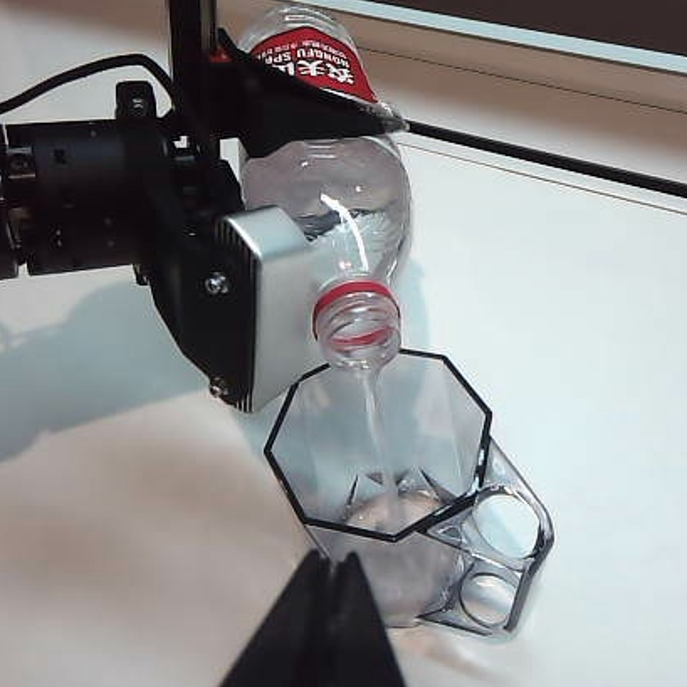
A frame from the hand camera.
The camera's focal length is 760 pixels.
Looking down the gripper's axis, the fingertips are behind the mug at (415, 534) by 4.2 in.
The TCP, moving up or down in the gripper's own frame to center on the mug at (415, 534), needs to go 4.5 in down.
